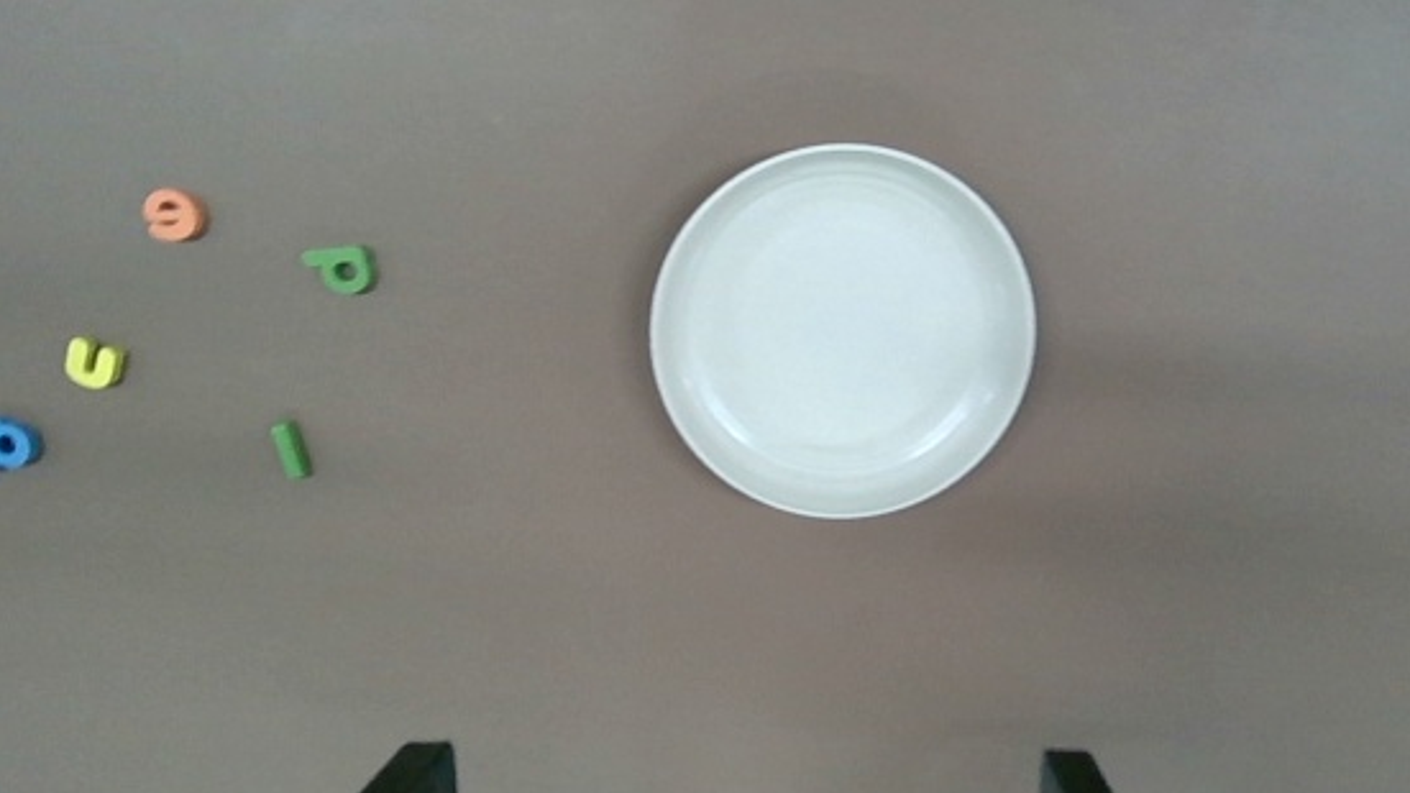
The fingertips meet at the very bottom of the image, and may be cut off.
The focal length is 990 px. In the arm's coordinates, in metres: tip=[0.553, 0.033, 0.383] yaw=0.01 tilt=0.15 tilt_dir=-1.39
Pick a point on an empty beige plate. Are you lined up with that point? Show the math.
Empty beige plate: pixel (843, 333)
Where the gripper would land: (775, 336)
Offset right in the image: about 0.036 m
Offset up in the image: about 0.001 m
Image right, in the arm's axes = (cos(yaw), sin(yaw)) = (cos(0.01), sin(0.01)) = (1.000, 0.010)
Image up, in the arm's axes = (-sin(yaw), cos(yaw)) = (-0.010, 1.000)
Move = offset right * image right + offset up * image up = 0.036 * (1.000, 0.010) + 0.001 * (-0.010, 1.000) = (0.036, 0.001) m
Target = tip + move = (0.553, 0.033) + (0.036, 0.001) = (0.589, 0.034) m
Length of the move = sqrt(0.036^2 + 0.001^2) = 0.036 m
Lined up (within 0.02 m)? 0.036 >= 0.02, so no
